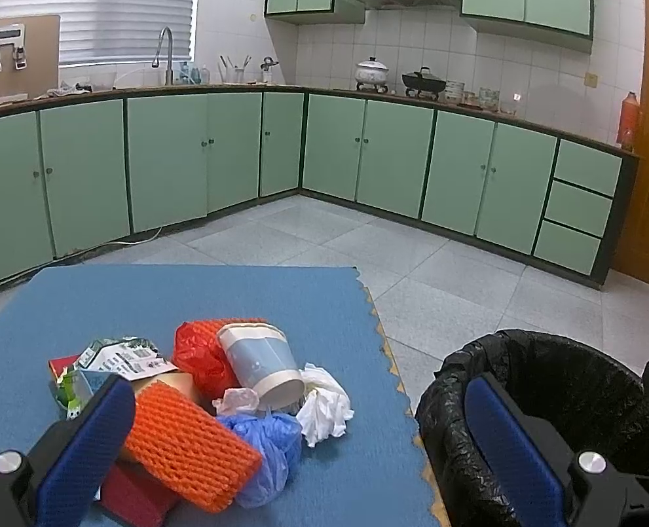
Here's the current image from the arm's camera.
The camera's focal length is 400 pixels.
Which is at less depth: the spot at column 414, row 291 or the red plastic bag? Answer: The red plastic bag is in front.
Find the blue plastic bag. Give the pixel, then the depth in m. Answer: column 270, row 448, 0.28 metres
